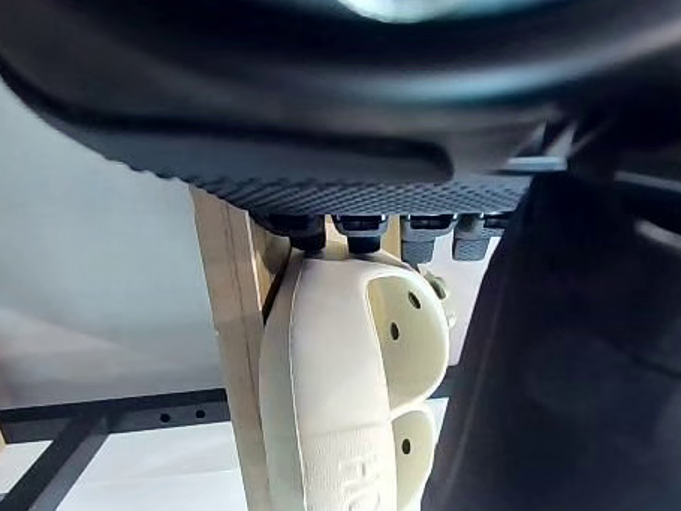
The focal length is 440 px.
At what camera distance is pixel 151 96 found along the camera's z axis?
54 mm

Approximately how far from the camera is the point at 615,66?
0.044 metres

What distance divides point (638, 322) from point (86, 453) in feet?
1.394

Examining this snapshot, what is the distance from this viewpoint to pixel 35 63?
5.4cm

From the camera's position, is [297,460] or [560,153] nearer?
[560,153]

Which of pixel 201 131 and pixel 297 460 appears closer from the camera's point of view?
pixel 201 131

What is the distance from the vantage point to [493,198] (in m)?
0.074

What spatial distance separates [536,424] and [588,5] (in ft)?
0.155

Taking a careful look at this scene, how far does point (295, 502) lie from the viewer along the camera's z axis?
0.384 ft

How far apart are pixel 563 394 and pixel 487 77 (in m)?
0.038

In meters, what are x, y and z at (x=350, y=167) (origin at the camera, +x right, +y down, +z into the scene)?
(0.002, -0.012, 0.064)

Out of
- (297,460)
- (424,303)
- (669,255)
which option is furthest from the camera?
(424,303)

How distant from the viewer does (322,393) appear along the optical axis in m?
0.114

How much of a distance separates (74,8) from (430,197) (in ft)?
0.171

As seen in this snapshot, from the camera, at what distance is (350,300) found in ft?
0.409

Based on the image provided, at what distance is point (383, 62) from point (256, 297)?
3.14 inches

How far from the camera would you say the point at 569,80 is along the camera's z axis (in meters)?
0.046

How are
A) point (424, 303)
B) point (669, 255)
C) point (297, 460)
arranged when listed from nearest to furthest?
point (669, 255), point (297, 460), point (424, 303)

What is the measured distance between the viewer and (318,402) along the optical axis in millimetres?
114

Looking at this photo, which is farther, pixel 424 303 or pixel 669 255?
pixel 424 303

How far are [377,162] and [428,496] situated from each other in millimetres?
55

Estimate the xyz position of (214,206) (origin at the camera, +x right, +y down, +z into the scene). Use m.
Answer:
(-0.028, -0.011, 0.107)

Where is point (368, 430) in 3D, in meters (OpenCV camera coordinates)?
(0.008, 0.047, 0.116)
